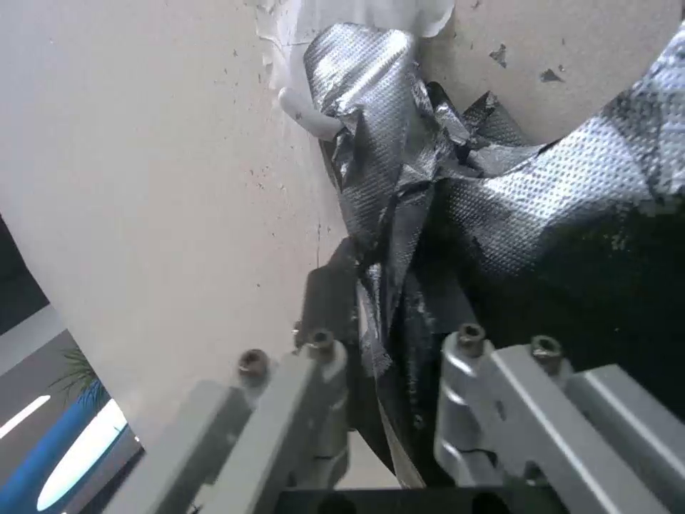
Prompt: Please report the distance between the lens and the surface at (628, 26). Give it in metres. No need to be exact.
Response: 0.09 m

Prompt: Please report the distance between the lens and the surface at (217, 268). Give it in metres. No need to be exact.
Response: 0.31 m

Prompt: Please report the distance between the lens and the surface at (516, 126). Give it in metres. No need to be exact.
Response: 0.11 m

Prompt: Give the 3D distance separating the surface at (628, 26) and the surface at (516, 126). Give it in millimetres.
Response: 32 mm

